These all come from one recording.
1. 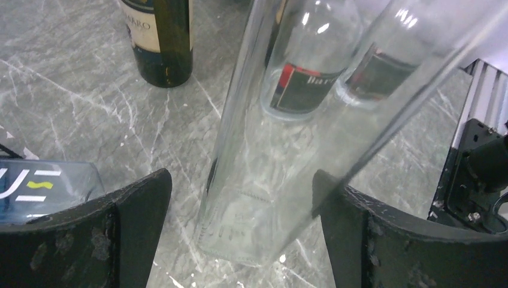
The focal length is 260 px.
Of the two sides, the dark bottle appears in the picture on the left.
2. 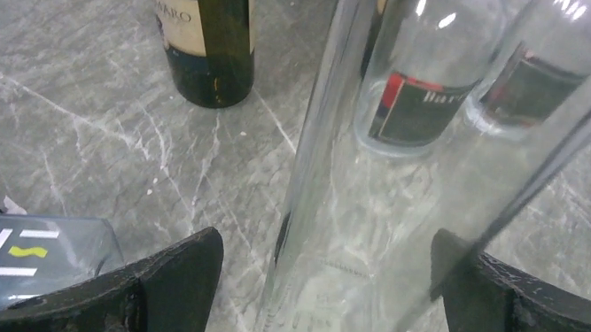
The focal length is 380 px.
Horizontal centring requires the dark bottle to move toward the right.
